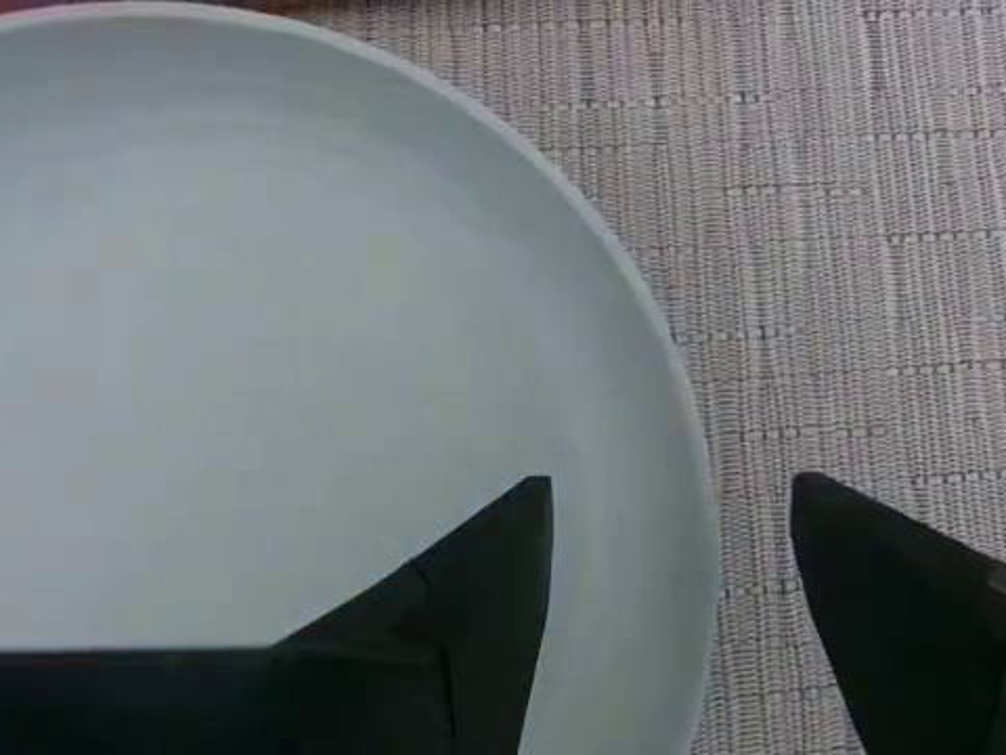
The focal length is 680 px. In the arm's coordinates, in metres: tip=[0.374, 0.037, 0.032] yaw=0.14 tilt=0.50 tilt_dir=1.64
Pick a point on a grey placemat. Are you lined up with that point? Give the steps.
Grey placemat: at (868, 166)
Spot straight below the gripper: (657, 493)
Error right in the image ≈ 0.052 m
Error up in the image ≈ 0.074 m
Image right, in the arm's axes = (cos(yaw), sin(yaw)) = (cos(0.14), sin(0.14)) = (0.990, 0.140)
Image up, in the arm's axes = (-sin(yaw), cos(yaw)) = (-0.140, 0.990)
Move = error right * image right + error up * image up = 0.052 * (0.990, 0.140) + 0.074 * (-0.140, 0.990) = (0.041, 0.081) m
New position = tip + move = (0.374, 0.037) + (0.041, 0.081) = (0.415, 0.118) m
Distance to move = sqrt(0.041^2 + 0.081^2) = 0.091 m
Lined up (within 0.02 m)? 0.091 >= 0.02, so no
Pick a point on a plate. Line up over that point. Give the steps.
Plate: at (296, 321)
Spot straight below the gripper: (657, 493)
Error right in the image ≈ -0.074 m
Error up in the image ≈ 0.035 m
Image right, in the arm's axes = (cos(yaw), sin(yaw)) = (cos(0.14), sin(0.14)) = (0.990, 0.140)
Image up, in the arm's axes = (-sin(yaw), cos(yaw)) = (-0.140, 0.990)
Move = error right * image right + error up * image up = -0.074 * (0.990, 0.140) + 0.035 * (-0.140, 0.990) = (-0.078, 0.024) m
New position = tip + move = (0.374, 0.037) + (-0.078, 0.024) = (0.296, 0.061) m
Distance to move = sqrt((-0.078)^2 + 0.024^2) = 0.082 m
Lined up to begin with (within 0.02 m)? 0.082 >= 0.02, so no
